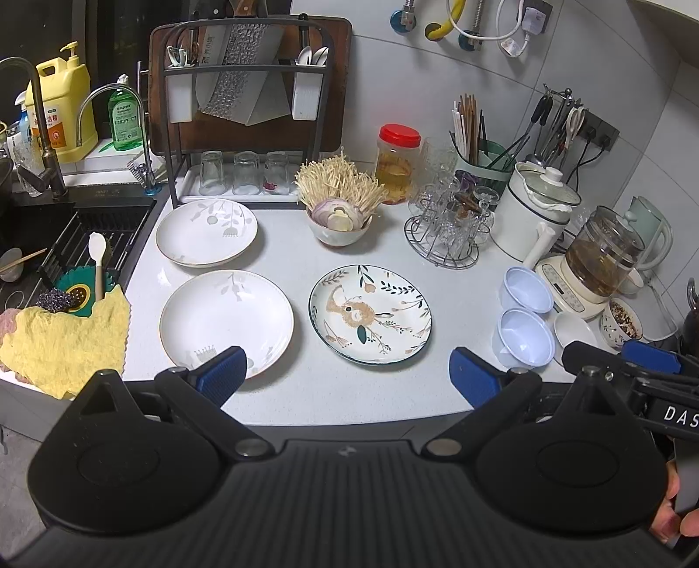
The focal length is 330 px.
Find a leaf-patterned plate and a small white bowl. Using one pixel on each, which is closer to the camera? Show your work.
Leaf-patterned plate: pixel (367, 312), depth ≈ 50.0 cm
Small white bowl: pixel (523, 289), depth ≈ 61.1 cm
Depths: 50.0 < 61.1
Closer: leaf-patterned plate
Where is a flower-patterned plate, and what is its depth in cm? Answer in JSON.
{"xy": [219, 310], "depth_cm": 46.0}
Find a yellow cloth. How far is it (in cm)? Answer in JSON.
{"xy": [98, 338], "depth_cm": 37.1}
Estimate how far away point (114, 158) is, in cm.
64.9
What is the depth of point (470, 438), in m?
0.063
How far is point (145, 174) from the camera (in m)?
0.607
